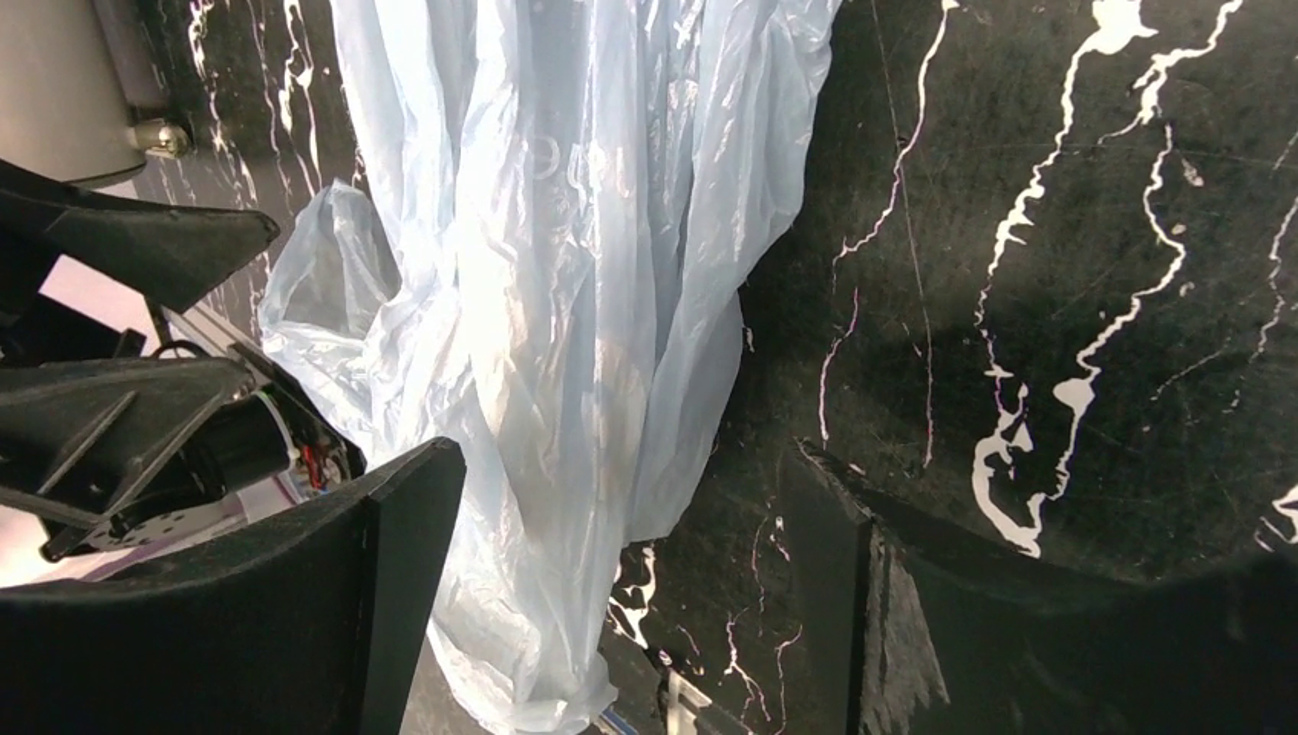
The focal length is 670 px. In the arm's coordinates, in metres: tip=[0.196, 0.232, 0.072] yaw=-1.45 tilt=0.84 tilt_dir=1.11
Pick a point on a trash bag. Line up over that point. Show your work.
Trash bag: at (583, 129)
Where the gripper would land: (658, 428)
Gap right in the picture ~ -0.015 m
Gap up in the picture ~ 0.066 m
Picture right, in the arm's axes = (cos(yaw), sin(yaw)) = (cos(-1.45), sin(-1.45)) = (0.121, -0.993)
Picture up, in the arm's axes = (-sin(yaw), cos(yaw)) = (0.993, 0.121)
Move = gap right * picture right + gap up * picture up = -0.015 * (0.121, -0.993) + 0.066 * (0.993, 0.121) = (0.064, 0.023) m
Target = tip + move = (0.196, 0.232) + (0.064, 0.023) = (0.260, 0.255) m
Length of the move = sqrt(0.064**2 + 0.023**2) = 0.068 m
Lined up before moving (within 0.02 m)? 0.068 >= 0.02, so no
